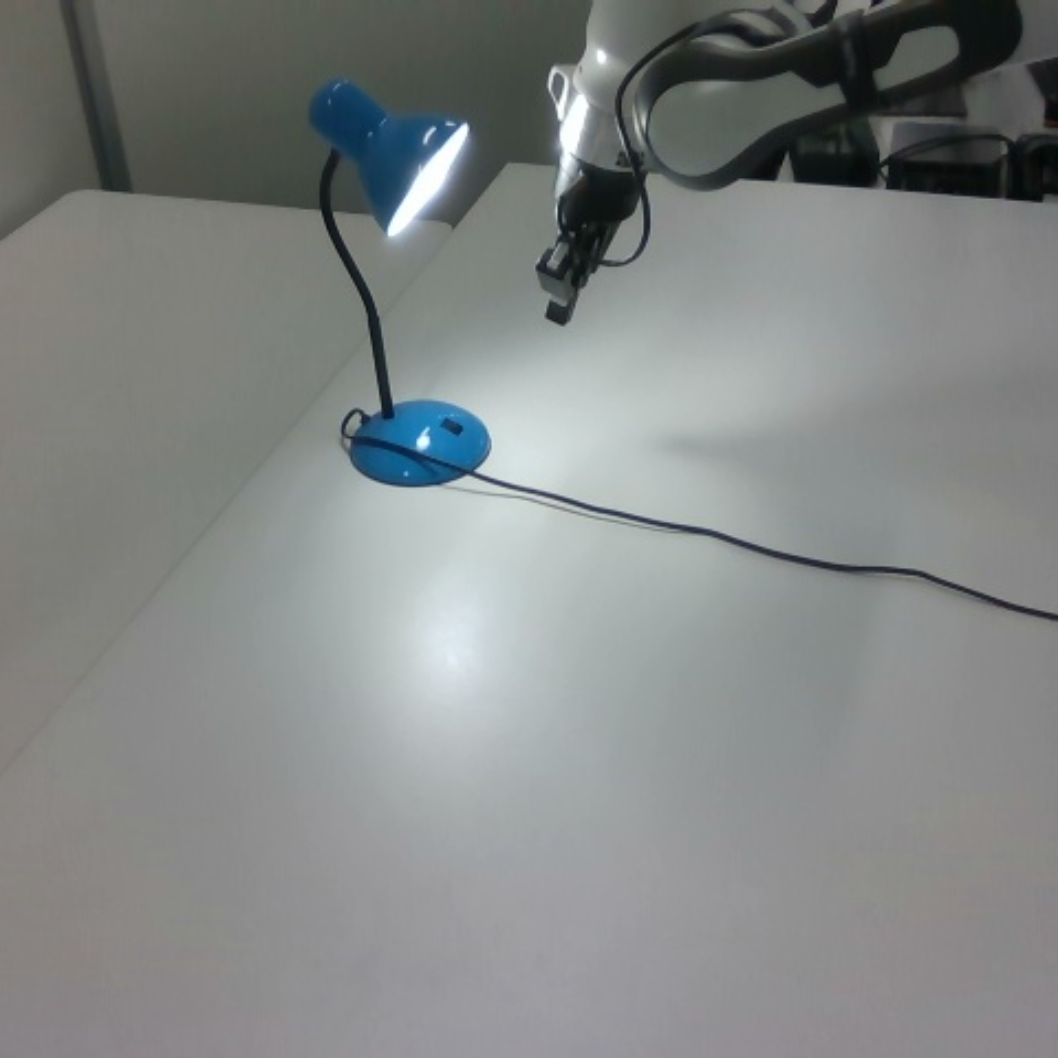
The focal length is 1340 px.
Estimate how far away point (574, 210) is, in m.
1.129
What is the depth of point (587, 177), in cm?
111.5
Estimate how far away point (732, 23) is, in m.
0.978
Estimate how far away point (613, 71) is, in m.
1.033
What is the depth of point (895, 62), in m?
0.870
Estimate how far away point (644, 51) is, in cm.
101.2
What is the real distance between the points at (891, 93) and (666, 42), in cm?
19.3
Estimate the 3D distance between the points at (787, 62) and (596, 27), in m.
0.185
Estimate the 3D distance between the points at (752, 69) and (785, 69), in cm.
2.3
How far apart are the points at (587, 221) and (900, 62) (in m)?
0.316
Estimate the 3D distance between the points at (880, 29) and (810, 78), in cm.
5.2
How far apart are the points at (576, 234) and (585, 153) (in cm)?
7.7
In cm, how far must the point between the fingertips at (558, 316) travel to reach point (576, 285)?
5.4
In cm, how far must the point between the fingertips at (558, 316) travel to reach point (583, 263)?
8.0
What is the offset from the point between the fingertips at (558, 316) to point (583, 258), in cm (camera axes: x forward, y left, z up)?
-7.0, -1.5, 3.9
